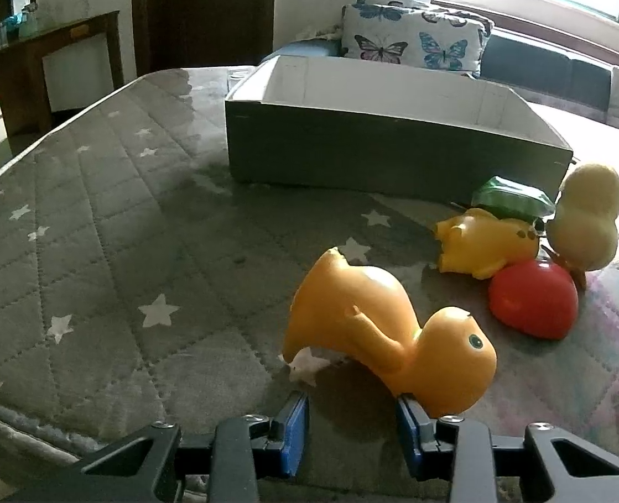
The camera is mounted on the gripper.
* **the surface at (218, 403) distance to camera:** 17.8 cm
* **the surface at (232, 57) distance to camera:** 222.2 cm
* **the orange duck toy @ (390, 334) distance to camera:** 15.2 cm
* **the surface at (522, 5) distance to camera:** 201.1 cm
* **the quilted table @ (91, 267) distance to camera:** 25.5 cm
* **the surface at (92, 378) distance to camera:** 18.6 cm
